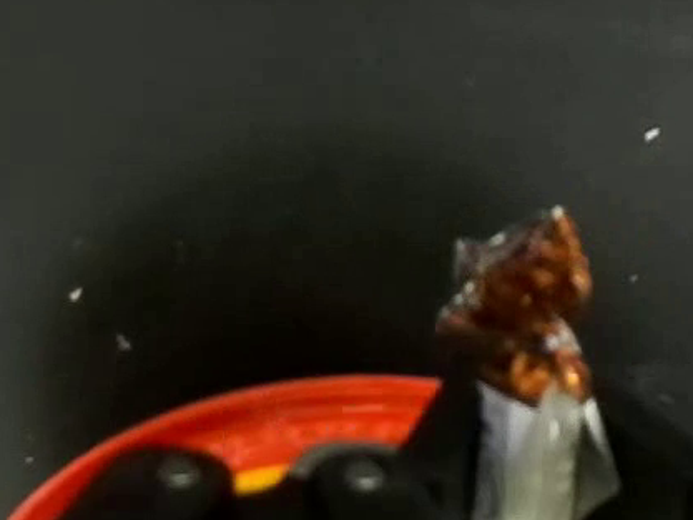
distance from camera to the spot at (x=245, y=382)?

291 mm

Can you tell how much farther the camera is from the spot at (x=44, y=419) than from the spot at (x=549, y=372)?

141 mm

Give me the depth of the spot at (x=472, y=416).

147 mm

